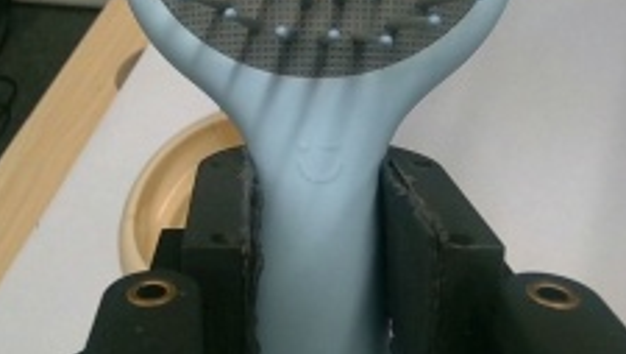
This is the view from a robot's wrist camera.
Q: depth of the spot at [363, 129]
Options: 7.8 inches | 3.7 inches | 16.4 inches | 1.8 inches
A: 3.7 inches
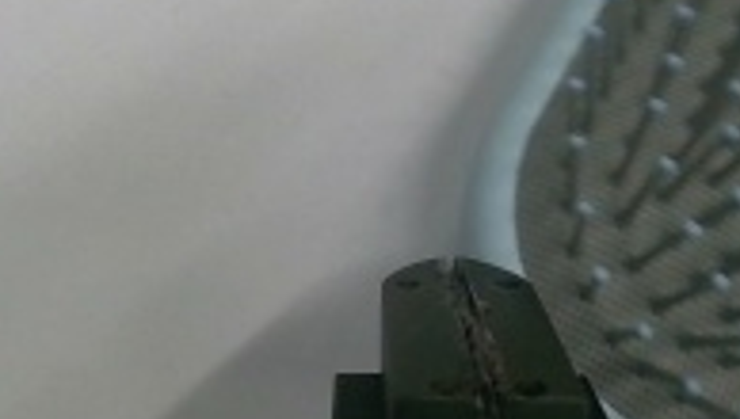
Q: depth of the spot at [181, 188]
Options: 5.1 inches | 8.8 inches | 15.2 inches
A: 5.1 inches
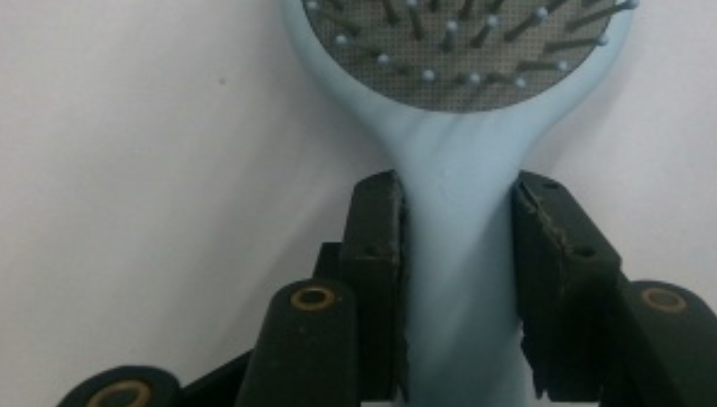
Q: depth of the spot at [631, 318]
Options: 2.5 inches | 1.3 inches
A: 2.5 inches
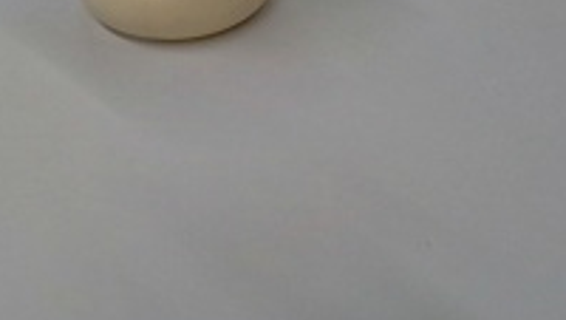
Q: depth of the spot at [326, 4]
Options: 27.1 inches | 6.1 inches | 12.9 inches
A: 12.9 inches
